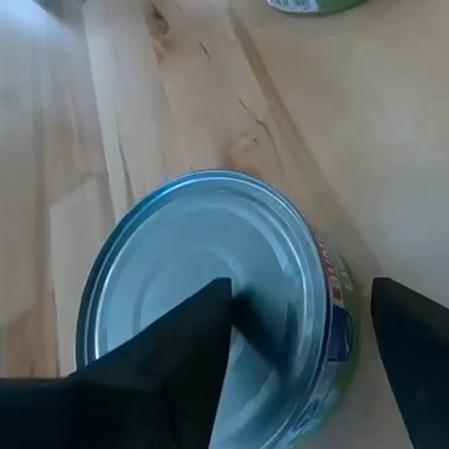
Sighting down the gripper, is the plain-lidded tin located at (213, 228) within 2 centimetres of that line?
Answer: no
